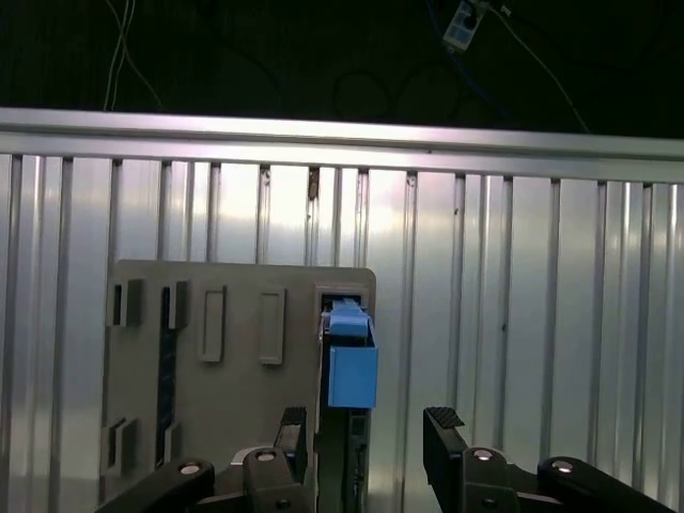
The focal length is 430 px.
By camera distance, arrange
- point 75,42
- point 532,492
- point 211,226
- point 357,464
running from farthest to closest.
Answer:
point 75,42
point 211,226
point 357,464
point 532,492

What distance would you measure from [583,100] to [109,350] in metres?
1.336

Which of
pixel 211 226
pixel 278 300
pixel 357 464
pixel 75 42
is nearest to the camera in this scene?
pixel 357 464

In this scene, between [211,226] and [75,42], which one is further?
[75,42]

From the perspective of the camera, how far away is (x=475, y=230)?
349mm

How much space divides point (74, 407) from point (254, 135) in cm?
26.5

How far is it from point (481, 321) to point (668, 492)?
0.212m

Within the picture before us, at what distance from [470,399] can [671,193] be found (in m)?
0.242

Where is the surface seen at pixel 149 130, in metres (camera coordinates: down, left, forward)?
(-0.106, 0.154, 0.342)

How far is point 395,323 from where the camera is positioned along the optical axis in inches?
13.63

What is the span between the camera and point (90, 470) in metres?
0.340

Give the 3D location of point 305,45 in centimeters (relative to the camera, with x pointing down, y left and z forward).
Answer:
(-60.2, 9.6, 117.5)

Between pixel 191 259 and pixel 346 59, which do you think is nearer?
pixel 191 259

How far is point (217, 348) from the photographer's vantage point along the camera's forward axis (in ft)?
1.066

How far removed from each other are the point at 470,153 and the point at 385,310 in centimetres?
14.8

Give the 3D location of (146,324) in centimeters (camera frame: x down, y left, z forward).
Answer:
(4.9, 15.1, 33.1)

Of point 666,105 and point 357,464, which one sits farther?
point 666,105

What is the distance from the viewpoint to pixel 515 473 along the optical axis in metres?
0.109

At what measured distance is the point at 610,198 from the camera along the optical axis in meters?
0.352

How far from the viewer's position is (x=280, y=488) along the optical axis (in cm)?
9.8

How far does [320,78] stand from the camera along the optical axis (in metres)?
1.176

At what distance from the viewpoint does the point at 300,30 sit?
3.853ft

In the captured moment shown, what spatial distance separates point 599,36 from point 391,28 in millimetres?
596
